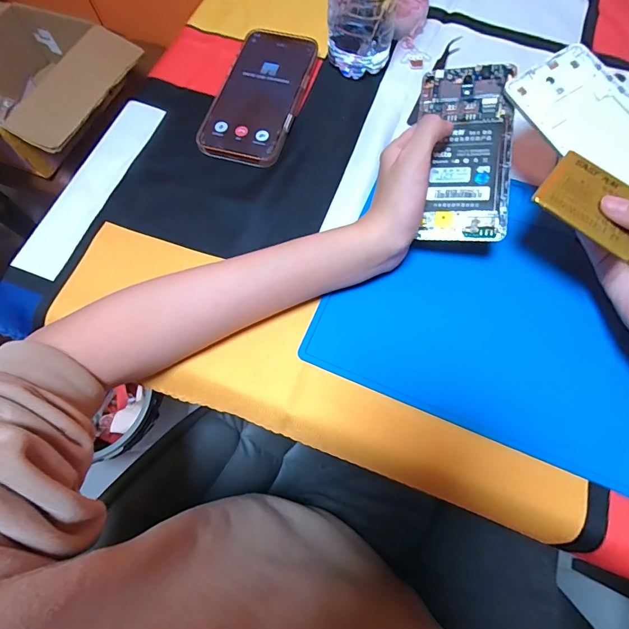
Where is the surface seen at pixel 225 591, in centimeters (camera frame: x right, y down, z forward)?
(-7.0, 21.9, 29.9)

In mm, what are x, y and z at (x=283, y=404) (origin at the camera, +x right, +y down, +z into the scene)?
(-24, 69, 292)

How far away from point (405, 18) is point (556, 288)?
324 millimetres

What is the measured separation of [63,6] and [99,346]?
1.482 m

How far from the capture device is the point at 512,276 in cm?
32.2

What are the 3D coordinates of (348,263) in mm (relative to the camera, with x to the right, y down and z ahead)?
(25, -37, 276)

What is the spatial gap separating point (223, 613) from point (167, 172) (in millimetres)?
378

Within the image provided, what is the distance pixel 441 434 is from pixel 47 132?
2.458ft

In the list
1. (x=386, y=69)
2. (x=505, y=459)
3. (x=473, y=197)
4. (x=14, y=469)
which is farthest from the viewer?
(x=386, y=69)

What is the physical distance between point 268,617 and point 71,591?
0.646 ft

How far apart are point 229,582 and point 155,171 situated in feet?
1.211

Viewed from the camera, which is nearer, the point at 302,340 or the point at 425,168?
the point at 425,168

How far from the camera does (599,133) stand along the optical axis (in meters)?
0.276

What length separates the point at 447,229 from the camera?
292 mm

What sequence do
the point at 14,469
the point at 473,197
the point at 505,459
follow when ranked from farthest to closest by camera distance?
the point at 473,197 → the point at 505,459 → the point at 14,469

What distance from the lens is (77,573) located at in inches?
6.94

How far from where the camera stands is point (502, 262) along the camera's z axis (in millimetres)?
324

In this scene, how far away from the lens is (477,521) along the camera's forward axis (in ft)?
1.406

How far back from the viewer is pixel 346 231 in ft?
0.912

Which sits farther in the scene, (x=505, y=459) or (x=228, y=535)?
(x=228, y=535)

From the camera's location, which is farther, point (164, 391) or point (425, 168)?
point (164, 391)

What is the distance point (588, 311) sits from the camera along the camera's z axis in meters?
0.300

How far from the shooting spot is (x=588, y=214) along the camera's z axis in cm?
24.7
